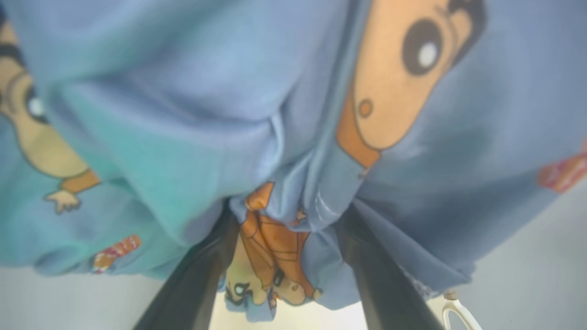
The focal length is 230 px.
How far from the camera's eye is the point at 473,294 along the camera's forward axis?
36.0 cm

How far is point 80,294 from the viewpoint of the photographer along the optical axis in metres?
0.258

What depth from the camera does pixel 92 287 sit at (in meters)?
0.264

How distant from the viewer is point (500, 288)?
1.225ft

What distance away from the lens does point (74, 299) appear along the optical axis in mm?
254

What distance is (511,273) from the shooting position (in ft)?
1.283

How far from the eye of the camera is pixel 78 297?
256 mm
